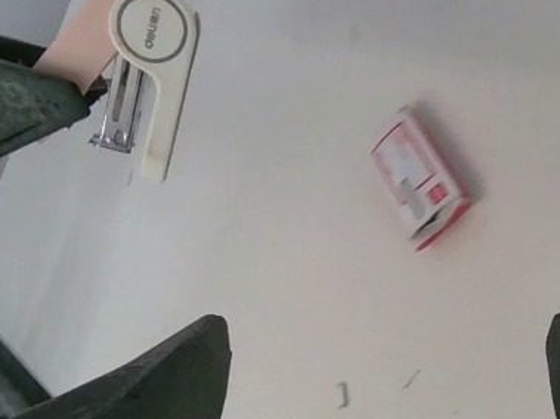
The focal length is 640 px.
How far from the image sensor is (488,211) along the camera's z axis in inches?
12.46

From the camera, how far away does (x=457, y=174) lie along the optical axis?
331mm

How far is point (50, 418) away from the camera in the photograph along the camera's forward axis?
9.3 cm

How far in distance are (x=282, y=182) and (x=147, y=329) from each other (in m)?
0.163

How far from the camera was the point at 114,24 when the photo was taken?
20.9 cm

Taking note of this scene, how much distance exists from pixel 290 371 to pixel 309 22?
0.243m

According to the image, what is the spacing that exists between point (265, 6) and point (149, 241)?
0.204 metres

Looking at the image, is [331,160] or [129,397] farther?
[331,160]

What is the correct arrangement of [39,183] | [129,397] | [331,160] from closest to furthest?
[129,397], [331,160], [39,183]

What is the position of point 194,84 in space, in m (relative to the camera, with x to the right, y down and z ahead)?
(-0.066, -0.101, 0.546)

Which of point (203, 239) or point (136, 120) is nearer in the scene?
point (136, 120)

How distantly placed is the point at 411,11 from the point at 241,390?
0.861 feet

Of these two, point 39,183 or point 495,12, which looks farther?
point 39,183

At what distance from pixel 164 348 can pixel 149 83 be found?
127 mm

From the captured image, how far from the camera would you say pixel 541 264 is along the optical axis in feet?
0.944

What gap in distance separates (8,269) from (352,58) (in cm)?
44.9

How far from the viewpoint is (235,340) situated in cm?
42.8

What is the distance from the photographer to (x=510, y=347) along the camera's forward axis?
28.7 cm

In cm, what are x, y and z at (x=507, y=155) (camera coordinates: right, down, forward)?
(11.8, -2.8, 31.8)

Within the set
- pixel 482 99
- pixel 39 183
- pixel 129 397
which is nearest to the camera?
pixel 129 397

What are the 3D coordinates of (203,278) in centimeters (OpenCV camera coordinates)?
(-5.3, 5.0, 46.9)

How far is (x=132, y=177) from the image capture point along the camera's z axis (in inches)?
22.66

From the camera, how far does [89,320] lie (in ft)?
1.845
